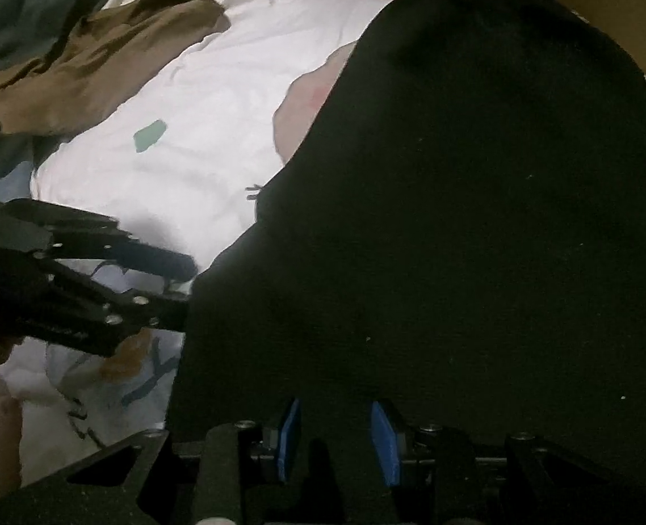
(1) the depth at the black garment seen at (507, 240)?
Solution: approximately 22.3cm
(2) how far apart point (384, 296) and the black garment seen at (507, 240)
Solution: approximately 7.8cm
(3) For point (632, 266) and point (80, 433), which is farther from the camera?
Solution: point (80, 433)
